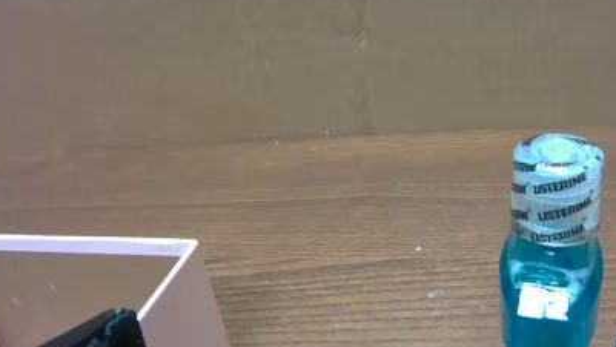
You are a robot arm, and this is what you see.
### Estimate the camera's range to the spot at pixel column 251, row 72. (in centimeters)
about 62.9 centimeters

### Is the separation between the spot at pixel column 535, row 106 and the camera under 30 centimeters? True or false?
false

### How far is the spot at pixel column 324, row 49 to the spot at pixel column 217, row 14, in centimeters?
about 13.4 centimeters

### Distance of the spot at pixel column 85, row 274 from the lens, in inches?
about 12.7 inches

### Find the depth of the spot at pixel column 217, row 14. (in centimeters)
about 60.3 centimeters

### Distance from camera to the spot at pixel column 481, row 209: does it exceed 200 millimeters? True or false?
true

